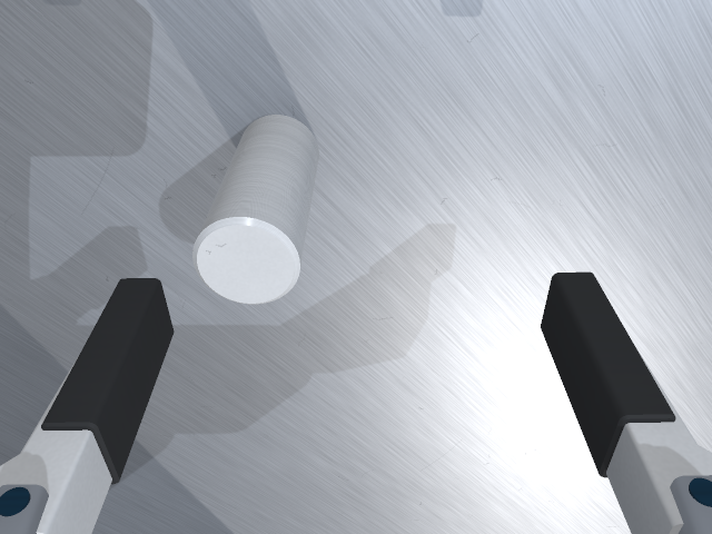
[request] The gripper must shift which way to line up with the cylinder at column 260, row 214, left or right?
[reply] left
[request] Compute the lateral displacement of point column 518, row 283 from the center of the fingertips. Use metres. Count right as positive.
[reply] 0.058
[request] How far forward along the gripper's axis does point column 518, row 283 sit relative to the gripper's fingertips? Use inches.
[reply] 2.2
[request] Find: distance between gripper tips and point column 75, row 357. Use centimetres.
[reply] 14.8
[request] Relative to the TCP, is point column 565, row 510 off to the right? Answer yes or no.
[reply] yes
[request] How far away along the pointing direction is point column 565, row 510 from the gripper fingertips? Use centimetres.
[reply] 5.5
